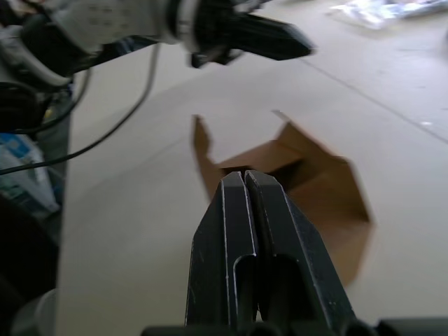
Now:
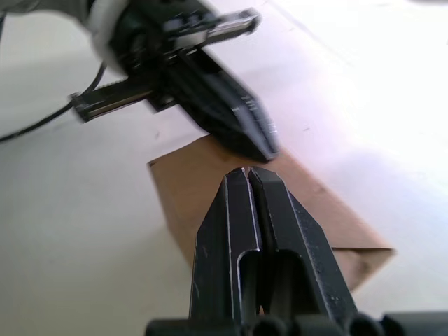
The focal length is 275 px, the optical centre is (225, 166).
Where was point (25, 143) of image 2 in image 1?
[112, 183]
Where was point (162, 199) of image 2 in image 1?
hidden
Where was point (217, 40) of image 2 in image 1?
moved
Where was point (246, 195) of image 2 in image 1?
on the gripper
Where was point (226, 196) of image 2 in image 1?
on the gripper
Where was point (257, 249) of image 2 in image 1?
on the gripper
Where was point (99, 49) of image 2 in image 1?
moved
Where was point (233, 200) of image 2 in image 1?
on the gripper
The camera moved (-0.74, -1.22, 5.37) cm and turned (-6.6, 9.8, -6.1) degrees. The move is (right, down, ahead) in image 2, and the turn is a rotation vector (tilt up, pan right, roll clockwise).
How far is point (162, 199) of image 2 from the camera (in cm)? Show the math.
In image 1: hidden, so can't triangulate
Depth by eye: about 14.9 cm
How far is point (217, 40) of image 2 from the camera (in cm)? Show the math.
In image 1: it moved, so can't triangulate
Depth by eye: about 16.2 cm
